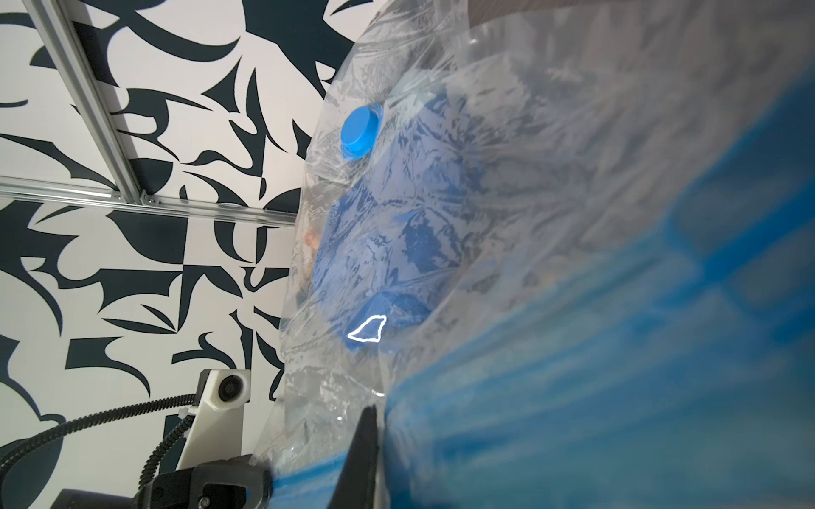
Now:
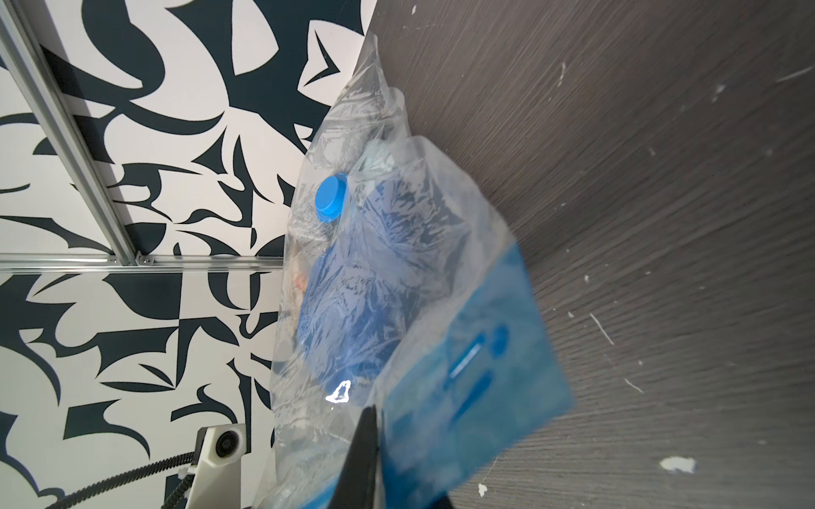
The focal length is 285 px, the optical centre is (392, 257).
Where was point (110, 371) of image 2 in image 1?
[112, 308]
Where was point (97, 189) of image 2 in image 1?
[100, 114]
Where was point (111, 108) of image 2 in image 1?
[115, 18]
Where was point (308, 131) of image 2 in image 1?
[330, 72]
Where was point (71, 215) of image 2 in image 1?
[73, 141]
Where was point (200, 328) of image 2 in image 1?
[204, 276]
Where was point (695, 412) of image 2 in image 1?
out of view
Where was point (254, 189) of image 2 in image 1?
[267, 134]
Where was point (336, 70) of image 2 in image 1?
[368, 1]
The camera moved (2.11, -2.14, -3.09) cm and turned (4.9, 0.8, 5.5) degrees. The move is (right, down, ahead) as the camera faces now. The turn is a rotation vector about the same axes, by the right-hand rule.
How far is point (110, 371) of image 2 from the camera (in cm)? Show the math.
Match in image 1: (112, 308)
Lens distortion: small
Without the rotation = (112, 308) rotated by (-4.9, -0.8, -5.5) degrees = (105, 363)
Disparity in y = 363 - 371 = -8 px, too small to triangulate
Depth by eye ≈ 63.4 cm
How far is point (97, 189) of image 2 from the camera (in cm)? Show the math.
Match in image 1: (100, 114)
Lens distortion: small, but non-square pixels can throw off triangulation
Depth by eye ≈ 54.5 cm
